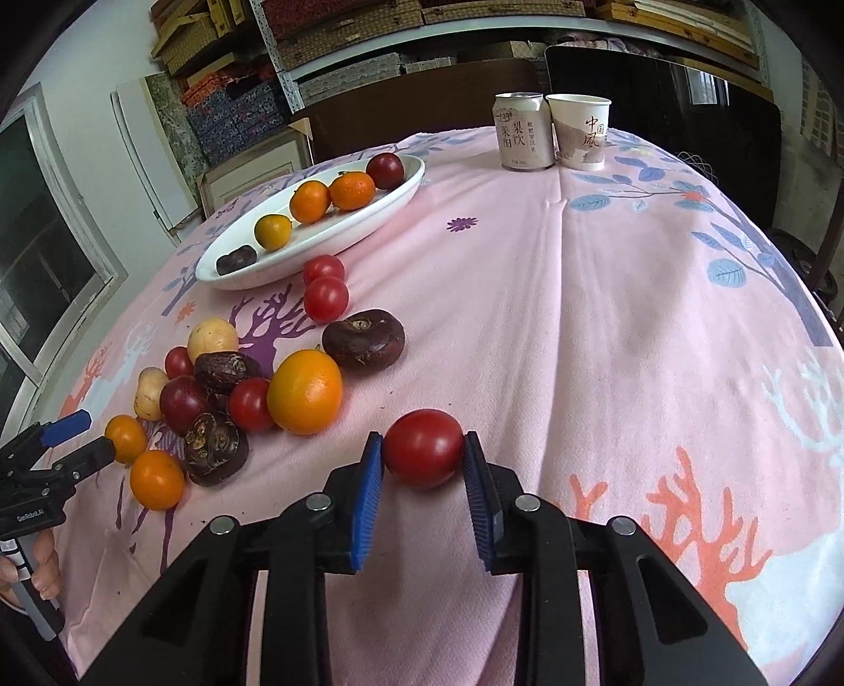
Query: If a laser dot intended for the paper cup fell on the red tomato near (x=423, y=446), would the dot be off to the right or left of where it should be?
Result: left
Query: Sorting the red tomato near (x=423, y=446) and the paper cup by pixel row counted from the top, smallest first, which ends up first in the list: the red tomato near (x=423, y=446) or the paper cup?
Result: the paper cup
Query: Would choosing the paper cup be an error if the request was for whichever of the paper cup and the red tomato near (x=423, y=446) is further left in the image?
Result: yes
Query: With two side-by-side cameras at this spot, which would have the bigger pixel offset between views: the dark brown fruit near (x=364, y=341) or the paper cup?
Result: the dark brown fruit
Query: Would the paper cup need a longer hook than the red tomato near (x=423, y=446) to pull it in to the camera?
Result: yes
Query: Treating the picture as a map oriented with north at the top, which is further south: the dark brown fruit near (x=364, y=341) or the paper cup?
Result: the dark brown fruit
